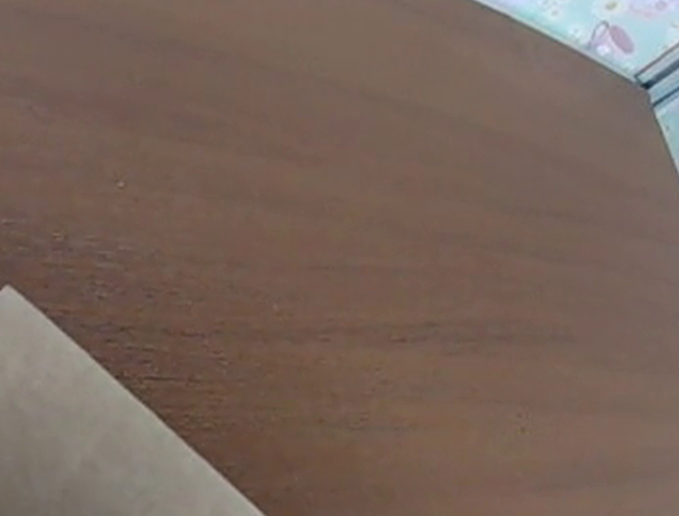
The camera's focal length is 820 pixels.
Need depth of the surface at column 257, row 176 from the camera. Roughly is fine. Answer in a sentence.
In this image, the depth of the surface at column 257, row 176 is roughly 37 cm.
From where this photo was taken, how far away is the surface at column 547, row 259? Roughly is fine. Answer in a sentence.
The estimated depth of the surface at column 547, row 259 from the camera is 49 cm.
The surface at column 285, row 386 and the surface at column 502, row 386: which of them is farther from the lens? Answer in a sentence.
Of the surface at column 285, row 386 and the surface at column 502, row 386, the more remote from the camera is the surface at column 502, row 386.
is the surface at column 512, row 435 closer than 24 cm to the camera
No
is the surface at column 388, row 244 more distant from the lens than the surface at column 372, row 39
No
The surface at column 285, row 386 to the surface at column 502, row 386, how far? Roughly is fine. Answer in a sentence.
Measured point to point, the surface at column 285, row 386 and the surface at column 502, row 386 are 14 cm apart.
